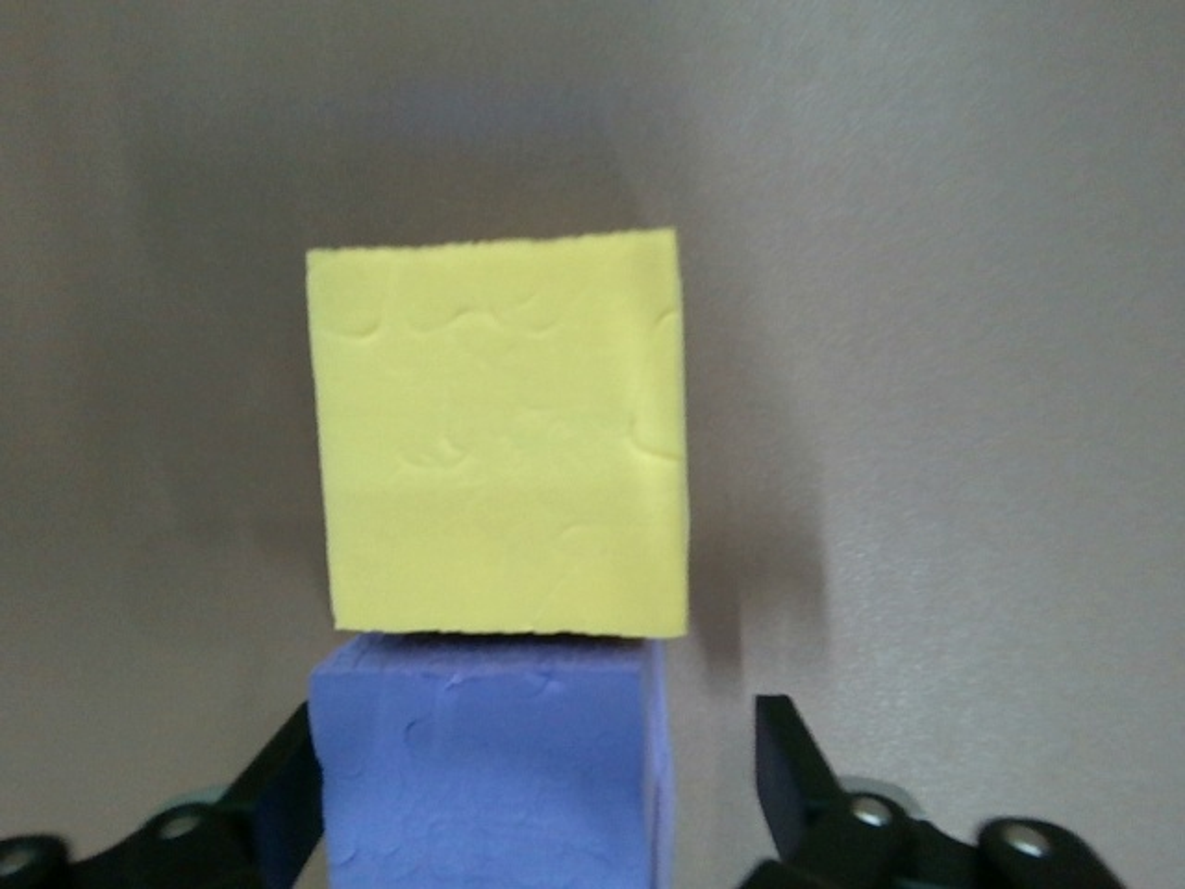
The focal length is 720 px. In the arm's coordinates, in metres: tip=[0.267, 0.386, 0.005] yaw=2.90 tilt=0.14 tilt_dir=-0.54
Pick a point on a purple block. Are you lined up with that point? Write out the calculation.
Purple block: at (486, 760)
Going straight down, the gripper lands at: (549, 708)
Error right in the image ≈ -0.001 m
Error up in the image ≈ 0.012 m, ignoring height (the point only appears below the landing spot because of the viewpoint)
Image right, in the arm's axes = (cos(yaw), sin(yaw)) = (cos(2.90), sin(2.90)) = (-0.971, 0.239)
Image up, in the arm's axes = (-sin(yaw), cos(yaw)) = (-0.239, -0.971)
Move = error right × image right + error up × image up = -0.001 × (-0.971, 0.239) + 0.012 × (-0.239, -0.971) = (-0.002, -0.012) m
Goal = tip + move = (0.267, 0.386) + (-0.002, -0.012) = (0.265, 0.374) m
Distance to move = √((-0.002)² + (-0.012)²) = 0.012 m
Lined up (within 0.02 m)? 0.012 < 0.02, so yes
